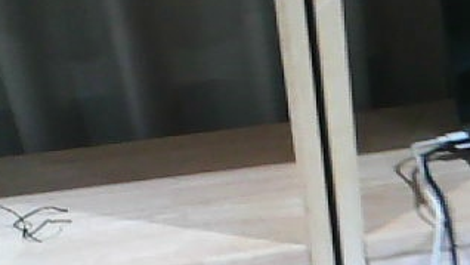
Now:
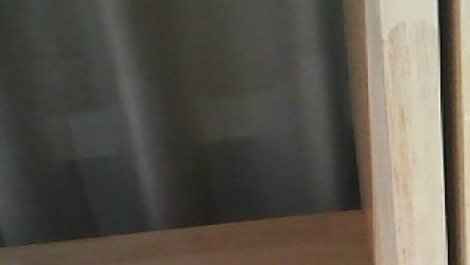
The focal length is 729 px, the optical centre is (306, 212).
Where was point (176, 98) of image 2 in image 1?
[155, 46]
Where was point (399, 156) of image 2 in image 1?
[282, 28]
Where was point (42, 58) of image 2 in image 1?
[54, 16]
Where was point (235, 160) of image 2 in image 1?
[200, 94]
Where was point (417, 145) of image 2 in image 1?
[291, 22]
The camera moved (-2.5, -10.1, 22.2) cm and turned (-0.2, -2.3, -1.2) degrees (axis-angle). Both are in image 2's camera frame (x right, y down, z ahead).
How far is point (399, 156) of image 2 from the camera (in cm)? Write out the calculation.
In image 1: (282, 28)
Lens distortion: small
Without the rotation = (282, 28) rotated by (0.2, 2.3, 1.2) degrees = (315, 25)
Disparity in y = 25 - 156 = -131 px
Pixels from centre = 25 - 212 = -187 px
Depth = (focal length * move down - pixels from centre * move ahead) / disparity = (729 * (-10.1) - (-187) * 22.2) / (-131) = (-7362.9 - (-4151.4)) / (-131) = -3211.5 / (-131) = 24.5 cm
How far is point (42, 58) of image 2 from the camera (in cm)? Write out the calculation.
In image 1: (54, 16)
Lens distortion: small
Without the rotation = (54, 16) rotated by (0.2, 2.3, 1.2) degrees = (90, 11)
Disparity in x = 90 - 42 = 48 px
Pixels from centre = 90 - 306 = -216 px
Depth = (focal length * move right - pixels from centre * move ahead) / disparity = (729 * (-2.5) - (-216) * 22.2) / 48 = (-1822.5 - (-4795.2)) / 48 = 2972.7 / 48 = 61.9 cm
